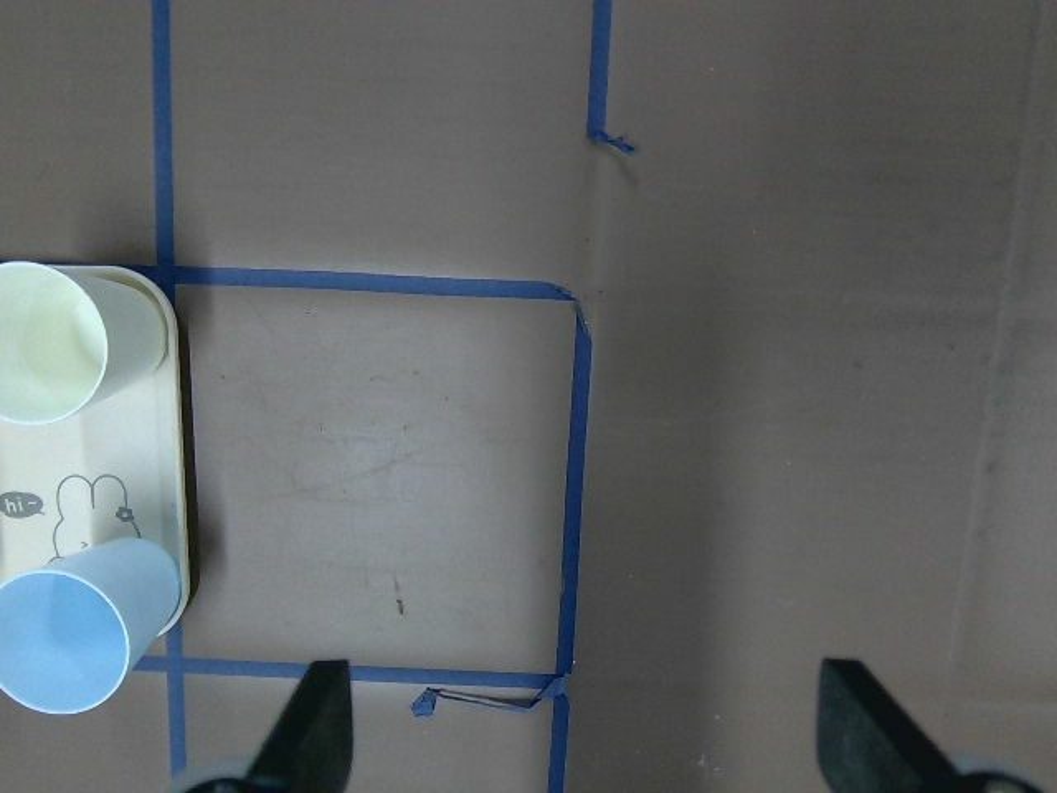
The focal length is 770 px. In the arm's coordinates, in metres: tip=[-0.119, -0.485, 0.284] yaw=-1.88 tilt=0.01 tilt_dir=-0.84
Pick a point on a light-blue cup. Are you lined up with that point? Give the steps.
Light-blue cup: pixel (83, 618)
Spot straight below the gripper: (555, 445)
Error right in the picture ≈ -0.276 m
Error up in the picture ≈ -0.092 m
Picture right, in the arm's axes = (cos(yaw), sin(yaw)) = (cos(-1.88), sin(-1.88)) = (-0.304, -0.953)
Picture up, in the arm's axes = (-sin(yaw), cos(yaw)) = (0.953, -0.304)
Move = error right × picture right + error up × picture up = -0.276 × (-0.304, -0.953) + (-0.092) × (0.953, -0.304) = (-0.004, 0.291) m
Goal = tip + move = (-0.119, -0.485) + (-0.004, 0.291) = (-0.123, -0.194) m
Length of the move = √((-0.004)² + 0.291²) = 0.291 m
Lined up (within 0.02 m)? 0.291 ≥ 0.02, so no
